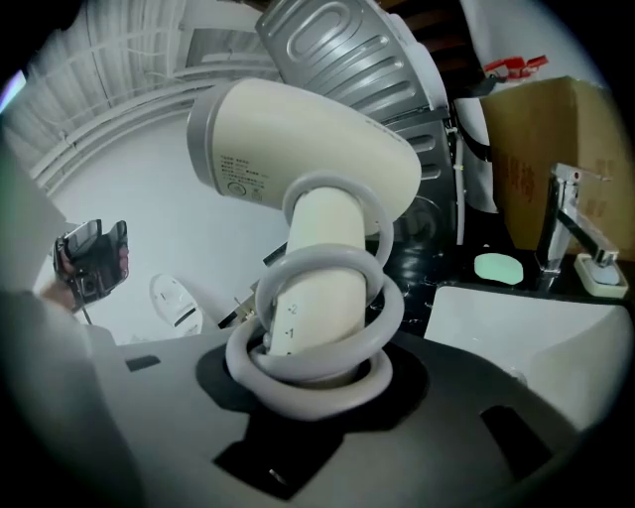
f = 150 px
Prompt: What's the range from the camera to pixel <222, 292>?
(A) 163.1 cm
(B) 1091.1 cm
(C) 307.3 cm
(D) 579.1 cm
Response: A

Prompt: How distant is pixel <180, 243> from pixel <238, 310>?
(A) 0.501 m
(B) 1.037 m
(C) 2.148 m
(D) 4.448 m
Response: B

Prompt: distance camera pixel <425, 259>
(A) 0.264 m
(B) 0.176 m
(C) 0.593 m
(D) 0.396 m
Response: A

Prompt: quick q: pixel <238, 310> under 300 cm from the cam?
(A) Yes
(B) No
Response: A

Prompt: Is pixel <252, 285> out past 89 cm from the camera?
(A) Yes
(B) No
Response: A

